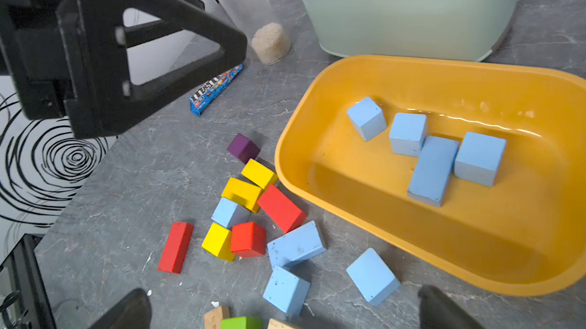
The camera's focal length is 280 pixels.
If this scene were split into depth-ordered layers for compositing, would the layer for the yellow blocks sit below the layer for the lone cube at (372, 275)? yes
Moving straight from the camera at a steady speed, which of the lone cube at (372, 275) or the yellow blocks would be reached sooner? the lone cube
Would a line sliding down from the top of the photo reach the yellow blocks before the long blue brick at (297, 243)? yes
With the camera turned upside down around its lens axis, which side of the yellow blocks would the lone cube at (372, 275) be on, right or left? left
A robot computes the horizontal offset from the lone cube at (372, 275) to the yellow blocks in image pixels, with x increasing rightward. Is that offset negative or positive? negative
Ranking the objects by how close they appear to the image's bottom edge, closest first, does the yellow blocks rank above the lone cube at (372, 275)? no
